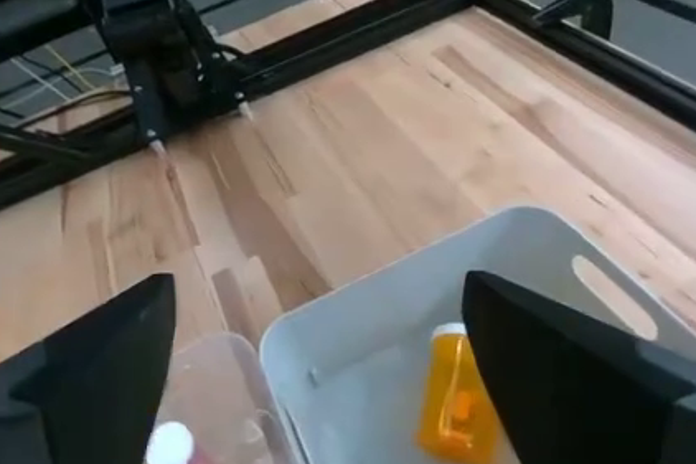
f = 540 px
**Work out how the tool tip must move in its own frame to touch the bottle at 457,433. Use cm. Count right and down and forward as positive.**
[9.1, 17.1, 13.9]

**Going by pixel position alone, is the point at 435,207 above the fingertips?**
yes

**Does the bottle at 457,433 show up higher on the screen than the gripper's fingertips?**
no

